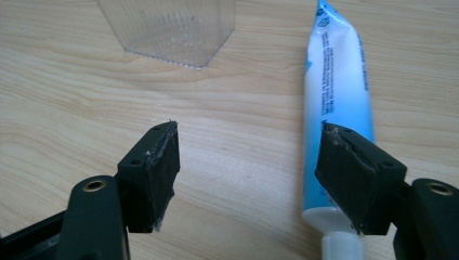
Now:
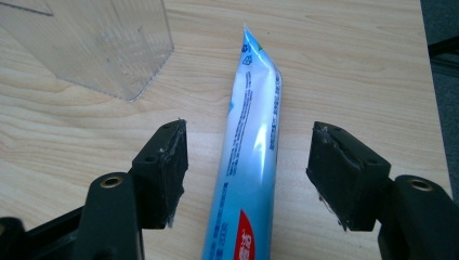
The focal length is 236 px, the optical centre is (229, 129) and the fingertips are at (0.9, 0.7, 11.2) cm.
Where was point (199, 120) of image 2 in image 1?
[270, 84]
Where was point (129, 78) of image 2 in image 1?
[194, 50]
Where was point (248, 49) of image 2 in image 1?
[324, 12]
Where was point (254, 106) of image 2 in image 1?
[339, 59]
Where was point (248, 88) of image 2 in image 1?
[326, 46]
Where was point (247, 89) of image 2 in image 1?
[325, 47]
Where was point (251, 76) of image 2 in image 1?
[329, 36]
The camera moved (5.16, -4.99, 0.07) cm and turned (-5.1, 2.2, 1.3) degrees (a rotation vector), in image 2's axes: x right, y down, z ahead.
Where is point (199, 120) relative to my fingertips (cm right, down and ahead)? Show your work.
Same point in image 1: (270, 84)
Lens distortion: small
Without the rotation = (270, 84) rotated by (5.1, -2.2, -1.3) degrees = (260, 61)
Shift in x = 260 − 199 = 61 px
Pixels from centre = 260 − 229 = 31 px
Depth = (focal length × move right − pixels from centre × move ahead) ÷ shift = (236 × 5.16 − 31 × 0.07) ÷ 61 = (1217.76 − 2.17) ÷ 61 = 1215.59 ÷ 61 = 19.9 cm
Right of the camera = (x − centre x) × depth ÷ focal length = (199 − 229) × 19.9 ÷ 236 = -2.5 cm
Down from the camera = (y − centre y) × depth ÷ focal length = (120 − 129) × 19.9 ÷ 236 = -0.8 cm
Offset = (right, down, depth) − fingertips = (-2.5, -0.8, 19.9) − (0.9, 0.7, 11.2) = (-3.4, -1.5, 8.7) cm
Would closing now pinch that exact spot? no
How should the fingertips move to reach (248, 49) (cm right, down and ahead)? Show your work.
Same point in image 1: (324, 12)
Lens distortion: small
Without the rotation = (324, 12) rotated by (5.1, -2.2, -1.3) degrees = (315, -16)
Shift in x = 315 − 248 = 67 px
Pixels from centre = 315 − 229 = 86 px
Depth = (focal length × move right − pixels from centre × move ahead) ÷ shift = (236 × 5.16 − 86 × 0.07) ÷ 67 = (1217.76 − 6.02) ÷ 67 = 1211.74 ÷ 67 = 18.1 cm
Right of the camera = (x − centre x) × depth ÷ focal length = (248 − 229) × 18.1 ÷ 236 = 1.5 cm
Down from the camera = (y − centre y) × depth ÷ focal length = (49 − 129) × 18.1 ÷ 236 = -6.1 cm
Offset = (right, down, depth) − fingertips = (1.5, -6.1, 18.1) − (0.9, 0.7, 11.2) = (0.6, -6.8, 6.9) cm
Would closing now pinch that exact spot? no
